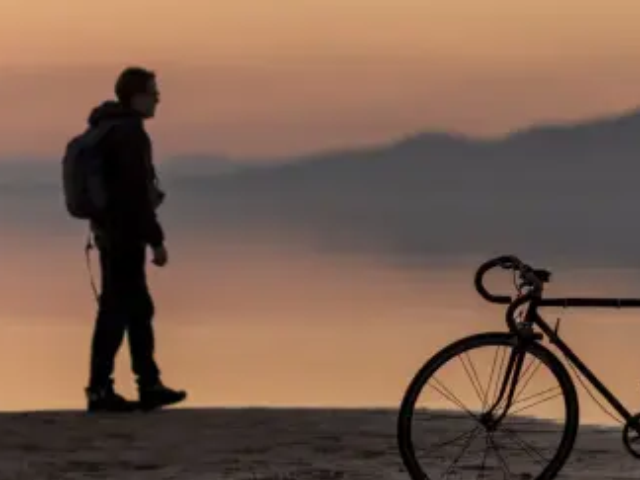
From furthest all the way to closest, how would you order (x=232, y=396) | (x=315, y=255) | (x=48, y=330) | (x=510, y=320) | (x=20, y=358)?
(x=315, y=255), (x=48, y=330), (x=20, y=358), (x=232, y=396), (x=510, y=320)

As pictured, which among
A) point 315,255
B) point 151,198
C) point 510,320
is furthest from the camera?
point 315,255

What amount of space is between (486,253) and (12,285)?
25300 mm

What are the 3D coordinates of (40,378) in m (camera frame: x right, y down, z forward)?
(-2.65, 1.31, 28.22)

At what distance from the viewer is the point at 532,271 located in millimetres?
14753

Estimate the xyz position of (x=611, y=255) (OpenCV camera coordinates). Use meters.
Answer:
(7.02, 0.38, 71.17)

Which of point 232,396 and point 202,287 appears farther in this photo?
point 202,287

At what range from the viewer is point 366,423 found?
1871 centimetres

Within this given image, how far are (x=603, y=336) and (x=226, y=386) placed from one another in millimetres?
7620

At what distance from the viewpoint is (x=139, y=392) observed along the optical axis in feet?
64.7

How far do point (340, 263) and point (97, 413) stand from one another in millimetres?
47810

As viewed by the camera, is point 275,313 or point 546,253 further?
point 546,253

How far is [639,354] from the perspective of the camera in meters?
29.5

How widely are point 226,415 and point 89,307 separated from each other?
87.8 ft

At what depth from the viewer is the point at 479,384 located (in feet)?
48.8

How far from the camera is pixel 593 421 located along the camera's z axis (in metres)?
20.3

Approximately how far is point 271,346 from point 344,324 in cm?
452

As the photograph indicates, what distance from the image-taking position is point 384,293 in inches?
1871

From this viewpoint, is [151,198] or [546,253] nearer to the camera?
[151,198]

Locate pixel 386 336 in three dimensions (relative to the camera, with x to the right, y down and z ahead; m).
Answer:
(0.76, 1.12, 34.23)

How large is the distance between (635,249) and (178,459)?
6170 centimetres

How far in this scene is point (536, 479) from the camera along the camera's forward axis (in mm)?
14678

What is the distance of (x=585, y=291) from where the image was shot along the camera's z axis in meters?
47.4
